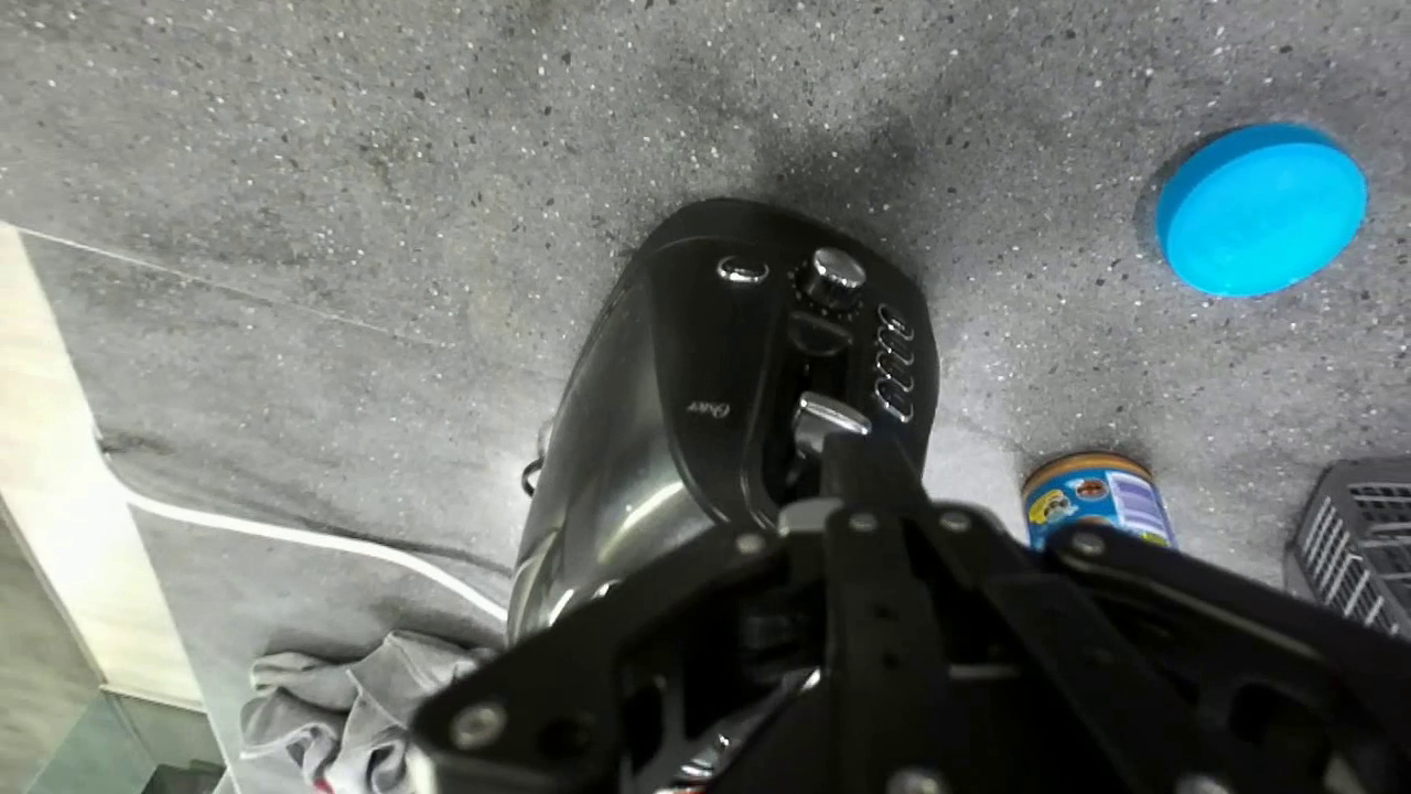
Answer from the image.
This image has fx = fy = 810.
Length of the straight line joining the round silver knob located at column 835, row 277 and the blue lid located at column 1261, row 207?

~18.2 centimetres

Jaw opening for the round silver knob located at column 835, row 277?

~2.3 centimetres

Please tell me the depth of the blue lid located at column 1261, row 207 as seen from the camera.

~33.4 centimetres

